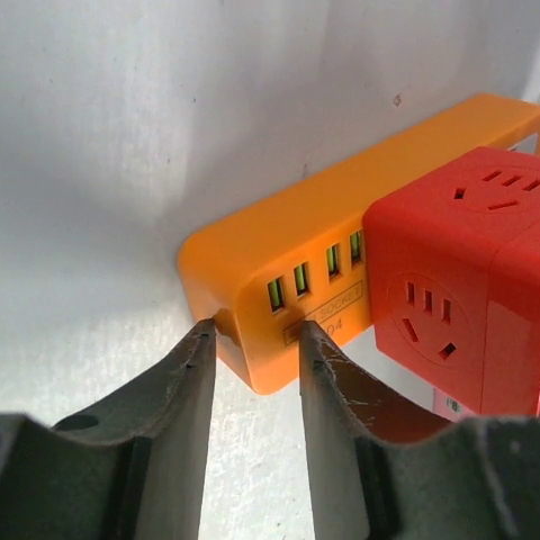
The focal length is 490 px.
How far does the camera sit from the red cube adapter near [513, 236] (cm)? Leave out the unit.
11.8

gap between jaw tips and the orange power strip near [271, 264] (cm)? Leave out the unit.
2.8

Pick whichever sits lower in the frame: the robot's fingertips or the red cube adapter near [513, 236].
the robot's fingertips

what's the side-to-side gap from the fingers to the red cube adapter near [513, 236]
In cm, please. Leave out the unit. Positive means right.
+6.3

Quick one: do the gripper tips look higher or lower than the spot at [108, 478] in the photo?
higher

